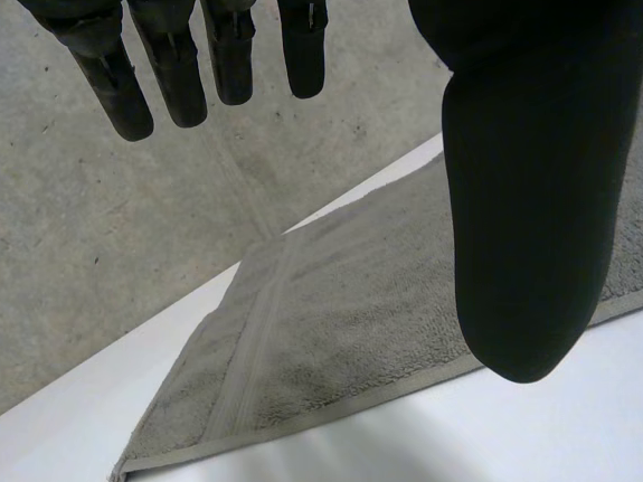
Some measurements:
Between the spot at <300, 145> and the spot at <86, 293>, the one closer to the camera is the spot at <86, 293>.
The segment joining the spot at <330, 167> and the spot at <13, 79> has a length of 411 mm.
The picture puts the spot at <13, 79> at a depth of 482 mm.
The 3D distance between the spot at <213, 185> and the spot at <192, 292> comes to 147 mm.
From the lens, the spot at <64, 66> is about 502 mm away.
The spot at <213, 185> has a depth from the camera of 594 mm.
